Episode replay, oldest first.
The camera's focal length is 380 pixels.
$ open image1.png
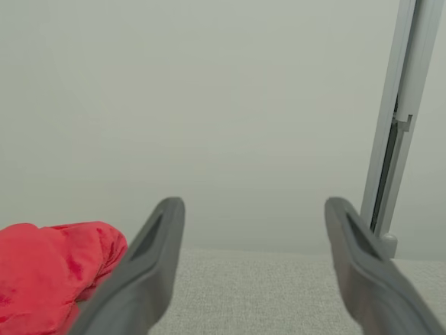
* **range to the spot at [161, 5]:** 652 mm
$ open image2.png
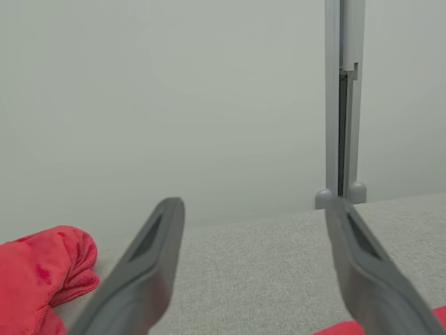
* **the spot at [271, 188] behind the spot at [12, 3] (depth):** 149 mm
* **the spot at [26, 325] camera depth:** 290 mm
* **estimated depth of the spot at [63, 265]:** 349 mm
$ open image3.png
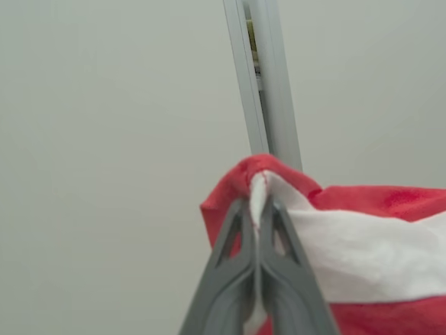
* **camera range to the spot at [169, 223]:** 494 mm
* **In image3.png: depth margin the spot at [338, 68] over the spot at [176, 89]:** 79 mm
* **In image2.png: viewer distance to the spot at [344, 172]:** 817 mm
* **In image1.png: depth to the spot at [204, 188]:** 742 mm
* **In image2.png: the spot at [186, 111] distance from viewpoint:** 713 mm
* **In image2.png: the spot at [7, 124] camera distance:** 689 mm
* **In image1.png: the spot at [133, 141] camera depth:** 718 mm
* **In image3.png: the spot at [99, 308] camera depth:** 473 mm
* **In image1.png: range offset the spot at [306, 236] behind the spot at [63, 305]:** 470 mm
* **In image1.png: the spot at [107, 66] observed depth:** 682 mm
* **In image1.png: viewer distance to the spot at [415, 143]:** 716 mm
